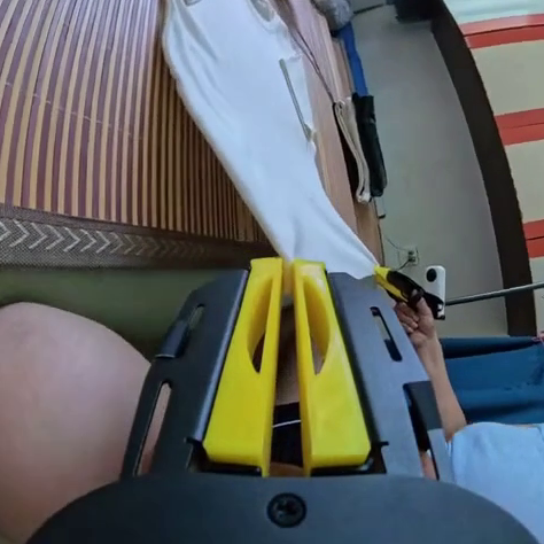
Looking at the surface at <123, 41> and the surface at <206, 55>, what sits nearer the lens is the surface at <123, 41>.
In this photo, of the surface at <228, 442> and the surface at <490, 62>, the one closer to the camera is the surface at <228, 442>.
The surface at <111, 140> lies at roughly 25.8 cm from the camera.
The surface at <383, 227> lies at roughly 208.2 cm from the camera.
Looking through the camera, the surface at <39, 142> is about 19.1 cm away.
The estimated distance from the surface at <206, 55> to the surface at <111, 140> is 22.2 cm.
